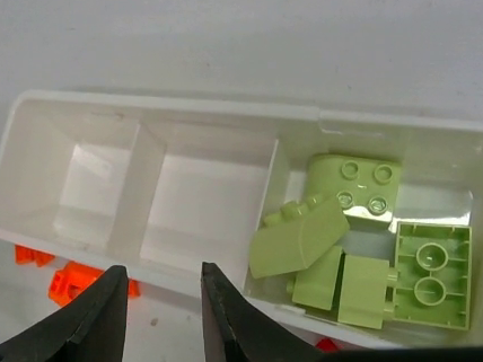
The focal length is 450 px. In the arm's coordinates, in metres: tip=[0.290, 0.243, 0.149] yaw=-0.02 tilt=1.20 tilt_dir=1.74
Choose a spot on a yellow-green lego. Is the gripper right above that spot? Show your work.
Yellow-green lego: at (363, 184)
Where the gripper would land: (267, 302)
Gap right in the image ≈ 0.062 m
Gap up in the image ≈ 0.054 m
Image right, in the arm's axes = (cos(yaw), sin(yaw)) = (cos(-0.02), sin(-0.02)) = (1.000, -0.020)
Image up, in the arm's axes = (-sin(yaw), cos(yaw)) = (0.020, 1.000)
Move = gap right × image right + gap up × image up = 0.062 × (1.000, -0.020) + 0.054 × (0.020, 1.000) = (0.063, 0.053) m
Goal = tip + move = (0.290, 0.243) + (0.063, 0.053) = (0.353, 0.296) m
Distance to move = √(0.063² + 0.053²) = 0.082 m
Lined up (within 0.02 m)? 0.082 ≥ 0.02, so no
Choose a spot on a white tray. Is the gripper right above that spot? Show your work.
White tray: at (156, 185)
Where the gripper would land: (267, 302)
Gap right in the image ≈ -0.067 m
Gap up in the image ≈ 0.081 m
Image right, in the arm's axes = (cos(yaw), sin(yaw)) = (cos(-0.02), sin(-0.02)) = (1.000, -0.020)
Image up, in the arm's axes = (-sin(yaw), cos(yaw)) = (0.020, 1.000)
Move = gap right × image right + gap up × image up = -0.067 × (1.000, -0.020) + 0.081 × (0.020, 1.000) = (-0.065, 0.082) m
Goal = tip + move = (0.290, 0.243) + (-0.065, 0.082) = (0.225, 0.325) m
Distance to move = √((-0.065)² + 0.082²) = 0.105 m
Lined up (within 0.02 m)? 0.105 ≥ 0.02, so no
